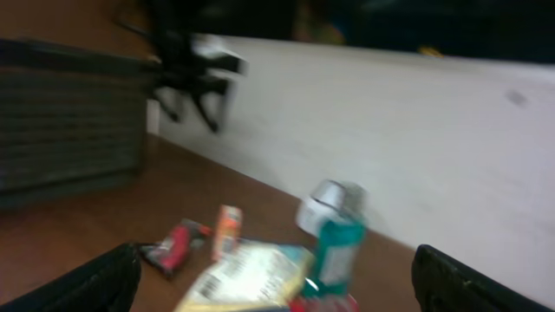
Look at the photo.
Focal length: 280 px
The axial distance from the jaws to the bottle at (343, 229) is 8in.
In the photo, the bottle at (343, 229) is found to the right of the gripper.
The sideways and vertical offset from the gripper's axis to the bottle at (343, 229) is 3in to the right and 6in down.
